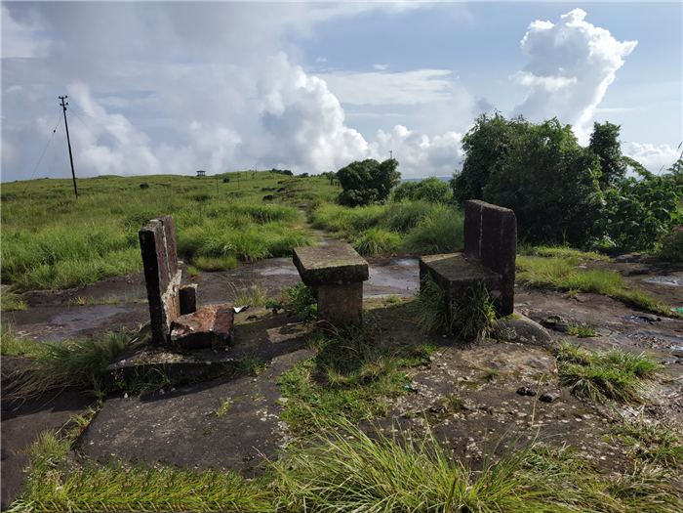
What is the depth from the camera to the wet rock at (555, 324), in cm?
472.3
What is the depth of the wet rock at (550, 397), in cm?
302.3
